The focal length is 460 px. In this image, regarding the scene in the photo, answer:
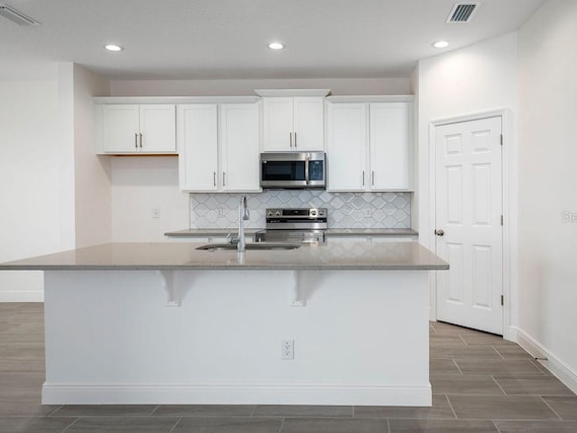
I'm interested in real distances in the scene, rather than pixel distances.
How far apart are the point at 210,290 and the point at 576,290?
7.36ft

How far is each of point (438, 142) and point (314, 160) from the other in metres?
1.25

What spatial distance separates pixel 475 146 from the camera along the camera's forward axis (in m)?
4.08

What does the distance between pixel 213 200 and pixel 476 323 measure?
3106 millimetres

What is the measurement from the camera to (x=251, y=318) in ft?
8.63

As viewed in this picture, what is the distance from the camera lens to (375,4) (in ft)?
10.8

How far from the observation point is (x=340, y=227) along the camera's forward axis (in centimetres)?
525

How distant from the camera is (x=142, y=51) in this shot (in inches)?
170

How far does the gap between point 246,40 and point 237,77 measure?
1219 mm

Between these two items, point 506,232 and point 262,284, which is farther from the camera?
point 506,232

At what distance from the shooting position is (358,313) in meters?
2.59

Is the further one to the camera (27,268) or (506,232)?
(506,232)

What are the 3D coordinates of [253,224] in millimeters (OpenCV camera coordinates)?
(-413, 95, 5345)

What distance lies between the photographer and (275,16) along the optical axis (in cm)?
352

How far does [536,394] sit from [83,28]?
424 centimetres

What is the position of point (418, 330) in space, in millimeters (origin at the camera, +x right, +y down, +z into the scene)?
(734, 642, 2570)

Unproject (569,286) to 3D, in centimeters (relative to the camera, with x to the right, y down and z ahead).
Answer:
(180, 45, 290)

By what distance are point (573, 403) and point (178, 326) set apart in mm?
2333

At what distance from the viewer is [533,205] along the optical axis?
3.47 metres

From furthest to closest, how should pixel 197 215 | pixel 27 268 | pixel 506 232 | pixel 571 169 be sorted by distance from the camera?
pixel 197 215 → pixel 506 232 → pixel 571 169 → pixel 27 268

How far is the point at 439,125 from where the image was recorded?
4.38m

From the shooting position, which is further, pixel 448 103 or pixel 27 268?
pixel 448 103

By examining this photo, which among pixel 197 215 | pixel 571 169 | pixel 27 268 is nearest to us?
pixel 27 268
